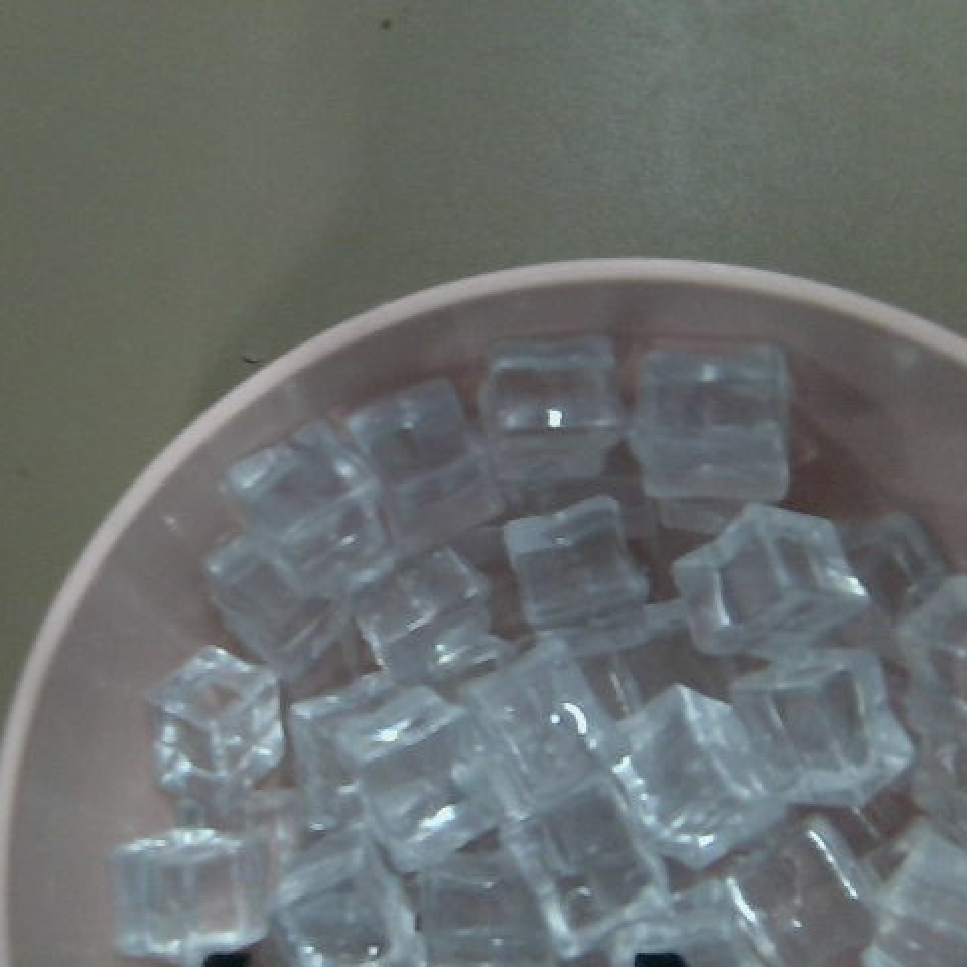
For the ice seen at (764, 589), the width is 3.0 cm.
